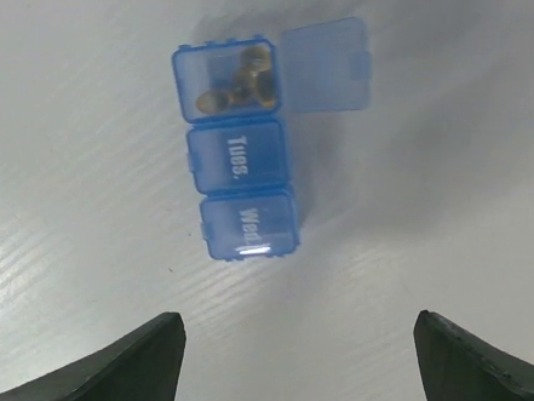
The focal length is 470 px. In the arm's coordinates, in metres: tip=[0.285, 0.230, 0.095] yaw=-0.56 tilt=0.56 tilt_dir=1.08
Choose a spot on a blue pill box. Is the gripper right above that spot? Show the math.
Blue pill box: pixel (257, 223)
Where the gripper would land: (304, 243)
Error right in the image ≈ -0.018 m
Error up in the image ≈ 0.016 m
Image right, in the arm's axes = (cos(yaw), sin(yaw)) = (cos(-0.56), sin(-0.56)) = (0.847, -0.531)
Image up, in the arm's axes = (-sin(yaw), cos(yaw)) = (0.531, 0.847)
Move = error right × image right + error up × image up = -0.018 × (0.847, -0.531) + 0.016 × (0.531, 0.847) = (-0.007, 0.023) m
Target = tip + move = (0.285, 0.230) + (-0.007, 0.023) = (0.278, 0.253) m
Distance to move = √((-0.007)² + 0.023²) = 0.024 m
Lined up (within 0.02 m)? 0.024 ≥ 0.02, so no
